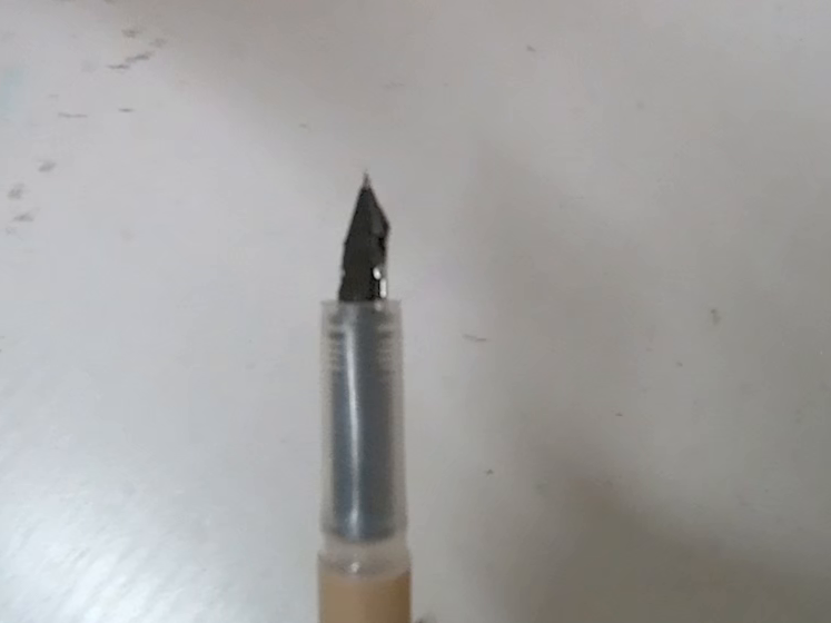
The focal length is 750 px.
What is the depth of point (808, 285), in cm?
15.3
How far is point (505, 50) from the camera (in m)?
0.173
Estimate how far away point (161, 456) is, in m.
0.162
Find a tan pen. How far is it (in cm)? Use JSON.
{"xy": [375, 622], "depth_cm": 8.5}
